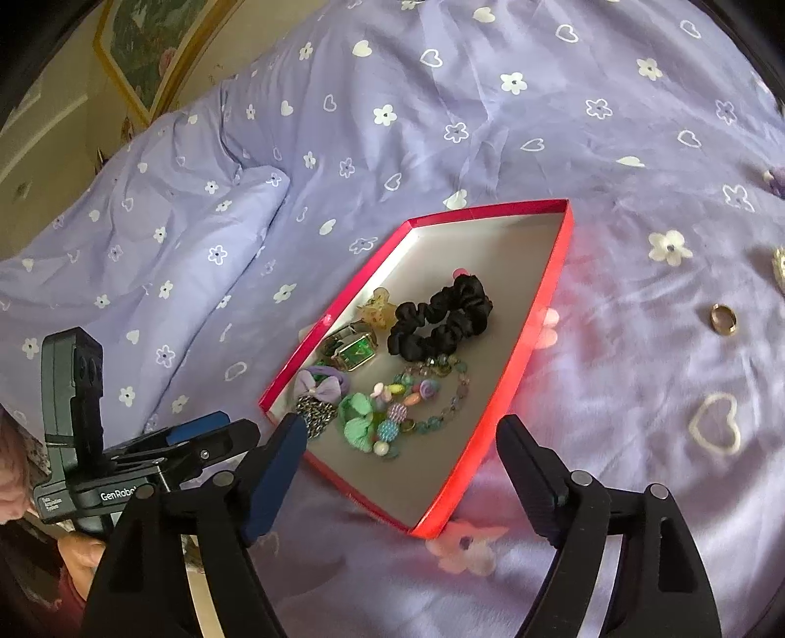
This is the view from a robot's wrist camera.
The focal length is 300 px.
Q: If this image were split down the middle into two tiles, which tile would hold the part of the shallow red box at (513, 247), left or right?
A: right
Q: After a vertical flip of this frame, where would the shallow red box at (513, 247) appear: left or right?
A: right
